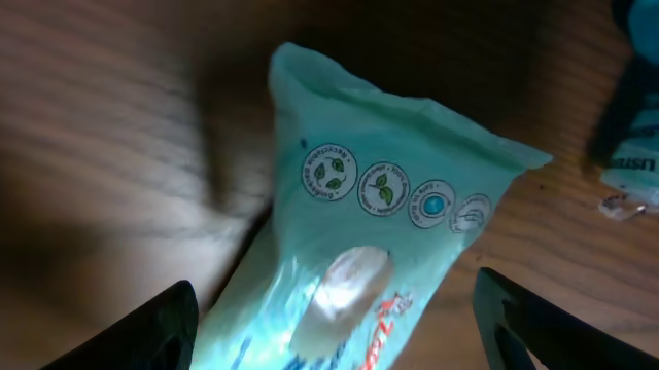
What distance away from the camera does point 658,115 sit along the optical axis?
0.120m

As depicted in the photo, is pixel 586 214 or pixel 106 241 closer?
pixel 106 241

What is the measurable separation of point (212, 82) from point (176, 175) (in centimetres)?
3.4

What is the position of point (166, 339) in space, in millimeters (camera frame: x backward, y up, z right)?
(-82, -39, -40)

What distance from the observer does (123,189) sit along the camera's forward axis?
4.42 inches

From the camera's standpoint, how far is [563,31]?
0.367 ft

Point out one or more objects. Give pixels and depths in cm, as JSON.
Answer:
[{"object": "pale green pack", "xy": [391, 195], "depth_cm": 9.0}]

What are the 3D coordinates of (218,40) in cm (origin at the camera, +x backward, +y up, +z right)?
(-10.1, 4.3, -3.3)

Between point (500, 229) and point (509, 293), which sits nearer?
point (509, 293)

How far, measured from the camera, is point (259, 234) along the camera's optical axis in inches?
4.79

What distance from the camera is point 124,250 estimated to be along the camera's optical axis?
0.120 metres

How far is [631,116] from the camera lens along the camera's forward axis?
126 mm

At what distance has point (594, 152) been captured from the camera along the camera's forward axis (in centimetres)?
12.9

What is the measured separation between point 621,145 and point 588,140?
11 mm

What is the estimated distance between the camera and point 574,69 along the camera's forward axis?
117 millimetres

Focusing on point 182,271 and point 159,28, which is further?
point 182,271

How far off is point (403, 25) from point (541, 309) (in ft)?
0.288

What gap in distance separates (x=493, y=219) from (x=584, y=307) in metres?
0.074
